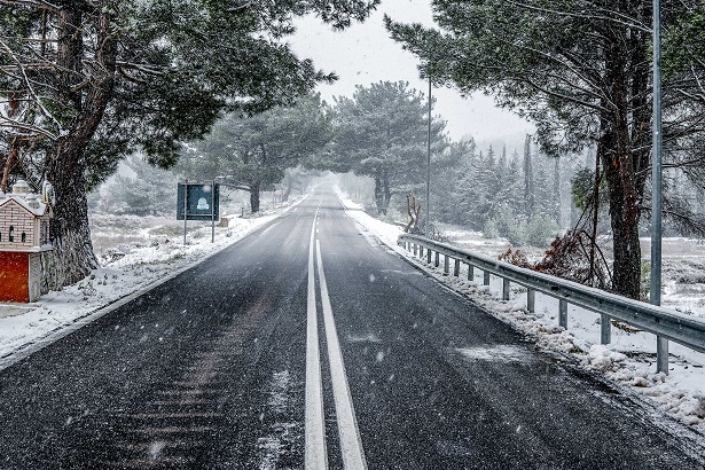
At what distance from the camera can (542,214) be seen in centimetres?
5938

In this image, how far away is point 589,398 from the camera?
19.1ft

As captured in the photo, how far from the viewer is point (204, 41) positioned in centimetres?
1017

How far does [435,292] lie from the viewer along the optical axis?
12.3 m

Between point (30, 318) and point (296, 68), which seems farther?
point (296, 68)

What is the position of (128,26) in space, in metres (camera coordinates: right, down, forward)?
(-3.50, -3.25, 8.46)

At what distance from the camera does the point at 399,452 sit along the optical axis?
4.41 meters

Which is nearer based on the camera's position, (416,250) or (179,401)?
(179,401)

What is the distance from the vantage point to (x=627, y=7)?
11.3 metres

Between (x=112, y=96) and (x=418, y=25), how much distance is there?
7.30 meters

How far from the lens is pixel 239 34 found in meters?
10.6

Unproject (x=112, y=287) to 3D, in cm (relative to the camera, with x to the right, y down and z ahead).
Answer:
(-470, 96, 1133)

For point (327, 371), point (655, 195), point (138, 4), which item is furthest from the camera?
point (655, 195)

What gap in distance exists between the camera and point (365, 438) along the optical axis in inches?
182

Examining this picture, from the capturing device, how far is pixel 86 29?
36.2 feet

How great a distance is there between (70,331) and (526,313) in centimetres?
700

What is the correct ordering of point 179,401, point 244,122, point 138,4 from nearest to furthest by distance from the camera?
point 179,401 < point 138,4 < point 244,122

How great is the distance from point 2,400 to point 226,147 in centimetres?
3948

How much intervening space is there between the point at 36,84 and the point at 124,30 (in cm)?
404

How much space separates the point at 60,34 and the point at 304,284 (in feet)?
23.6

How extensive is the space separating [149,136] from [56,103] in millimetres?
2503

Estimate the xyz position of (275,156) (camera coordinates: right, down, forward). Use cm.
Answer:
(-611, -630, 4450)
